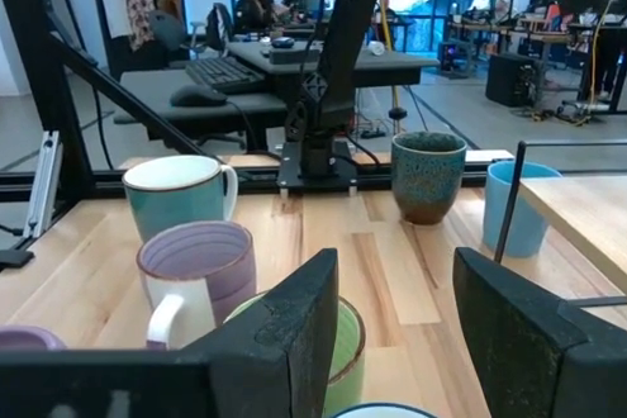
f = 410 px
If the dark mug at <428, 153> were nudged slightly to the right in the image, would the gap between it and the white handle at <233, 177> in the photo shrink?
no
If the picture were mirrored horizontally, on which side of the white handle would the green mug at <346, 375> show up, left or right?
left
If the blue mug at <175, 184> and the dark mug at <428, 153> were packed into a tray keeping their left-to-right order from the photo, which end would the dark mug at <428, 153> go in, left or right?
right
